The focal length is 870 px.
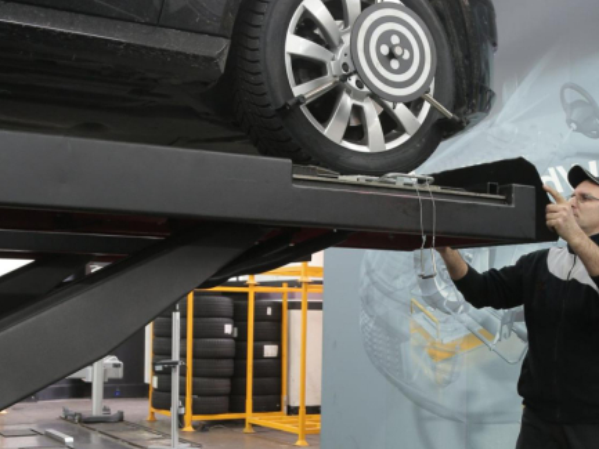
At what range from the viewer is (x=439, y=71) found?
2258 mm

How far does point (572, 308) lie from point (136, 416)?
658 centimetres

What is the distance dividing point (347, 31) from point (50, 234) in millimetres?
958

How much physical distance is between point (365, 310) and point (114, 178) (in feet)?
15.5

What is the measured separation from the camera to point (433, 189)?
5.88ft

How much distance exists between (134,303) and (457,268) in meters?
1.22

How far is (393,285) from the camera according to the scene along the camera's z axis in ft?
19.1

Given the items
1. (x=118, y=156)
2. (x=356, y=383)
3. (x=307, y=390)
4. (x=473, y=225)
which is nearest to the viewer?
(x=118, y=156)

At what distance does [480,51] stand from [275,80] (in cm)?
72

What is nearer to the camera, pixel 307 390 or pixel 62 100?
pixel 62 100

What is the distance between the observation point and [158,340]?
786 cm

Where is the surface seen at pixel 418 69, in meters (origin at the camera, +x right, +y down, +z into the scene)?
(0.28, -0.37, 2.10)

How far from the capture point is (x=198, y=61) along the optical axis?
181 cm

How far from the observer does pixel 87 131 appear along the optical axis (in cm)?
237

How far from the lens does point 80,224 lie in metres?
2.20

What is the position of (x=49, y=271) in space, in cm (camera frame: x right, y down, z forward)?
(-68, 13, 234)

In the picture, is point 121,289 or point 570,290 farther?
point 570,290

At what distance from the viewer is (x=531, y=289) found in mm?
2818

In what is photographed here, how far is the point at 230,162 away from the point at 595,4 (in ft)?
12.4

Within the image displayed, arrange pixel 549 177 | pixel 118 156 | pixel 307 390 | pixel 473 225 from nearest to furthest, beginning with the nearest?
pixel 118 156 < pixel 473 225 < pixel 549 177 < pixel 307 390

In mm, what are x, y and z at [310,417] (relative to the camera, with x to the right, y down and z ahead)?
(99, 1784, 8036)

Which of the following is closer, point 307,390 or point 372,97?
point 372,97

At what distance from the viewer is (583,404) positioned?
2576mm
